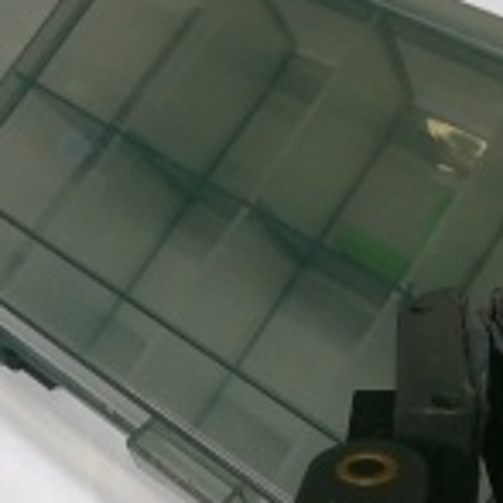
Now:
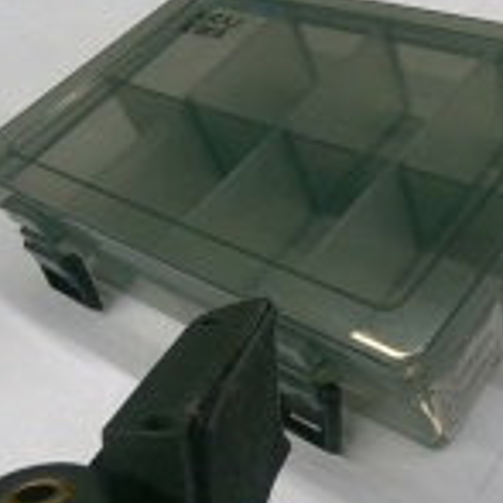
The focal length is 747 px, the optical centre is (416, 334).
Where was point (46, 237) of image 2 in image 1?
out of view
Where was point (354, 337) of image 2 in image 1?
out of view
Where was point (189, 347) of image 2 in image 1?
on the gripper
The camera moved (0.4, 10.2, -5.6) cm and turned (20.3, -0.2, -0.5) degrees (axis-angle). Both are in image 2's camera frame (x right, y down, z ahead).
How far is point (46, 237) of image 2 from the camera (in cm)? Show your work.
In image 1: out of view, so can't triangulate
Depth by eye ≈ 24.8 cm
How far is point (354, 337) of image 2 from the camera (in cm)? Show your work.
In image 1: out of view, so can't triangulate
Depth by eye ≈ 18.2 cm
